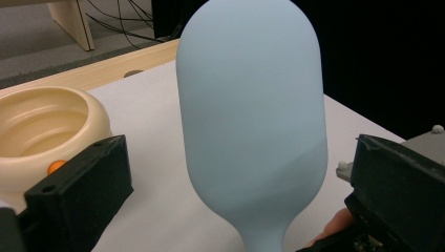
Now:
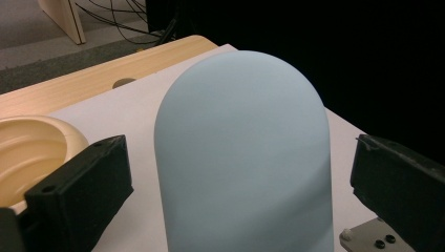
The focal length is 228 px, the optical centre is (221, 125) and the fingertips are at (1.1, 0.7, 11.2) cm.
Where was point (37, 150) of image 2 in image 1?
[60, 122]
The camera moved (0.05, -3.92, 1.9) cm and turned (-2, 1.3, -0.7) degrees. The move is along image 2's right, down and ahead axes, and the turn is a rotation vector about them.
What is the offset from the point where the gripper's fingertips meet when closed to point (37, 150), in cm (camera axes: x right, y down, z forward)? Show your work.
Match in image 1: (60, 122)
Lens distortion: small
With the camera's turn undone = (60, 122) rotated by (2, -1.3, 0.7) degrees = (52, 112)
Disparity in y = 112 - 150 = -38 px
Pixels from centre = 112 - 125 = -13 px
Depth = (focal length · move down - pixels from centre · move ahead) / disparity = (228 · (-3.92) - (-13) · 1.9) / (-38) = (-893.76 - (-24.7)) / (-38) = -869.06 / (-38) = 22.9 cm
Right of the camera ≈ -18.7 cm
Down from the camera ≈ 2.5 cm
From the fingertips = (right, down, depth) - fingertips = (-18.7, 2.5, 22.9) - (1.1, 0.7, 11.2) = (-19.8, 1.8, 11.7) cm
Would the fingertips close on that exact spot? no
